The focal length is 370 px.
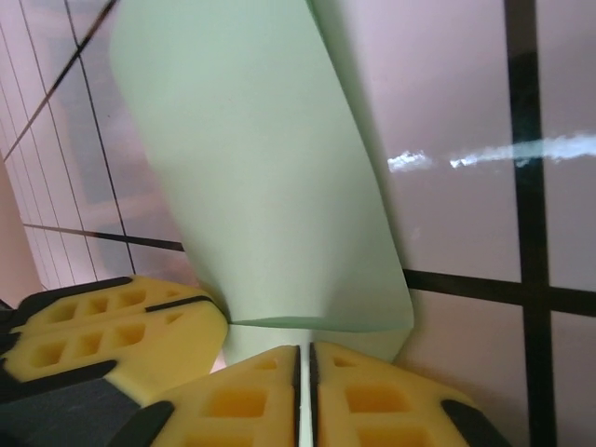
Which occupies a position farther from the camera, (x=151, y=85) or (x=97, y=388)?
(x=151, y=85)

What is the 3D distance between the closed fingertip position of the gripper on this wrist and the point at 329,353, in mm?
14

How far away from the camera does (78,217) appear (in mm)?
280

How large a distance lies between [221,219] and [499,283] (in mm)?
86

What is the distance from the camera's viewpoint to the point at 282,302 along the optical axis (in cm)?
10.8

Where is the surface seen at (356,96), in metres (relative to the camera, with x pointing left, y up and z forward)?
(-0.012, 0.026, 0.073)

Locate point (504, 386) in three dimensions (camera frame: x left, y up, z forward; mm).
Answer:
(-37, -28, 65)

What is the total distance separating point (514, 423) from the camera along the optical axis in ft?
0.216

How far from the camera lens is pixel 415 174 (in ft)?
0.223

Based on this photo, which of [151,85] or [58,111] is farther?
[58,111]

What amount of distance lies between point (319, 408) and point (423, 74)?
0.060 meters

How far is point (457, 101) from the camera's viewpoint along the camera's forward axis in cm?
6.0

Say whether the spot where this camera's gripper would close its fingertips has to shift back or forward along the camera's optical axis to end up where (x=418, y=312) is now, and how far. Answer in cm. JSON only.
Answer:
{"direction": "back", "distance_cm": 1.8}

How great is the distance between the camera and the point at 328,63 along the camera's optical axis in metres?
0.076

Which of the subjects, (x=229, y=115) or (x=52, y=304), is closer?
(x=229, y=115)

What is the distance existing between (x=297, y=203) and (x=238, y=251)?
35 millimetres

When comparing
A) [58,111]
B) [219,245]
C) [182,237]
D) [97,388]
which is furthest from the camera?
[58,111]

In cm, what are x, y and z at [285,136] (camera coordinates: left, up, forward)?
(0.3, 2.2, 9.0)

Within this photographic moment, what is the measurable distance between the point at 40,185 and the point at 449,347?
42.3cm

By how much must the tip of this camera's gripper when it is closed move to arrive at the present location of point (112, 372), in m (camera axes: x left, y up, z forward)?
(0.054, -0.007, 0.010)

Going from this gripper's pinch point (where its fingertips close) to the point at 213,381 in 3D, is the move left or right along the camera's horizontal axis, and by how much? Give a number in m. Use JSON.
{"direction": "left", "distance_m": 0.018}

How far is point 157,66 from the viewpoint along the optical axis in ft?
0.421

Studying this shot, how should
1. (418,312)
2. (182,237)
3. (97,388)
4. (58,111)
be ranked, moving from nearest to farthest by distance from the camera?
(418,312)
(97,388)
(182,237)
(58,111)

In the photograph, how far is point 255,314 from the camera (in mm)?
121

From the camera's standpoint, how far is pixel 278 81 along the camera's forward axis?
87mm

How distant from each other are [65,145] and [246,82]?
219mm

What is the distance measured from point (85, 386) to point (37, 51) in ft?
0.823
